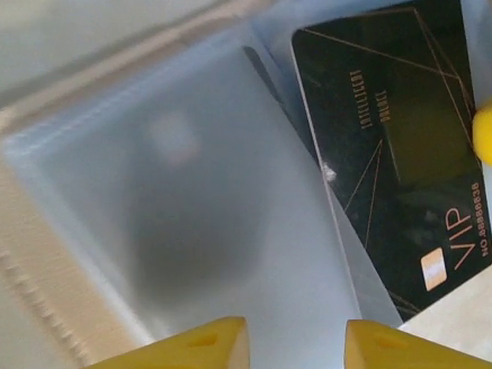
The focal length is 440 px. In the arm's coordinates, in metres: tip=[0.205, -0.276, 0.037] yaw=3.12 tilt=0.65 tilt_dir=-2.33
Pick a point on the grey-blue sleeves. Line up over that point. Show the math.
Grey-blue sleeves: pixel (166, 209)
Spot straight below the gripper: (260, 315)
Gap right in the image ≈ -0.023 m
Gap up in the image ≈ 0.027 m
Image right, in the arm's axes = (cos(yaw), sin(yaw)) = (cos(3.12), sin(3.12)) = (-1.000, 0.022)
Image up, in the arm's axes = (-sin(yaw), cos(yaw)) = (-0.022, -1.000)
Move = gap right × image right + gap up × image up = -0.023 × (-1.000, 0.022) + 0.027 × (-0.022, -1.000) = (0.022, -0.028) m
Goal = tip + move = (0.205, -0.276) + (0.022, -0.028) = (0.227, -0.304) m
Distance to move = √(0.022² + (-0.028)²) = 0.036 m
Lined up already (within 0.02 m)? 0.036 ≥ 0.02, so no
